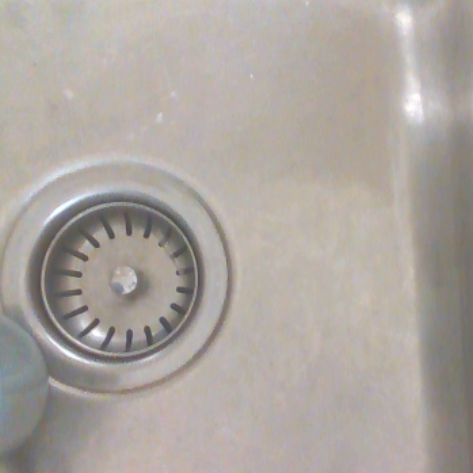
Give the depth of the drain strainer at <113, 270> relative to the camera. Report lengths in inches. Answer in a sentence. Seen from the camera, the drain strainer at <113, 270> lies at a depth of 16.6 inches.
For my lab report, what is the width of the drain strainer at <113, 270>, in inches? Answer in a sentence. The drain strainer at <113, 270> measures 4.2 inches across.
